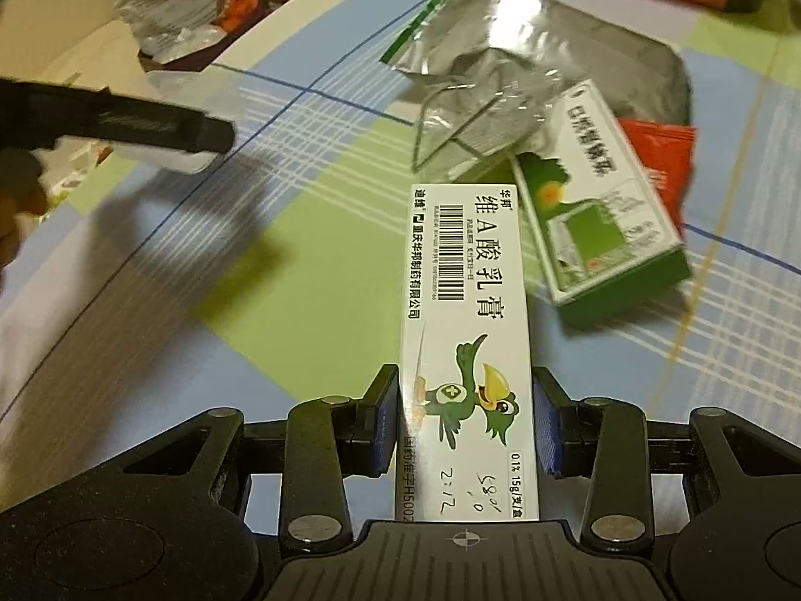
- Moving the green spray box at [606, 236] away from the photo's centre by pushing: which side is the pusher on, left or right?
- Left.
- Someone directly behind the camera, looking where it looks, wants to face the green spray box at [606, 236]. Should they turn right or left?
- Right.
